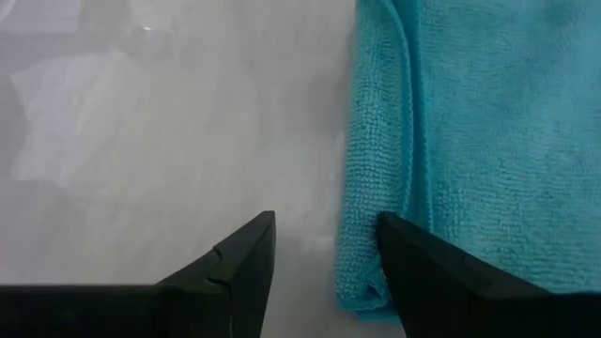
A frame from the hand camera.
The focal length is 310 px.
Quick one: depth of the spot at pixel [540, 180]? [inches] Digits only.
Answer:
4.7
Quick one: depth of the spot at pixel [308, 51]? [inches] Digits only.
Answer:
5.9
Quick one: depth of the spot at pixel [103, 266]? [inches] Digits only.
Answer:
4.6
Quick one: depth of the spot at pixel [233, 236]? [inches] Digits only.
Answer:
3.2
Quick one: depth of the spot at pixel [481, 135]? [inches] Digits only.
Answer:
4.9
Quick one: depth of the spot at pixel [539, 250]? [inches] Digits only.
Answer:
4.3
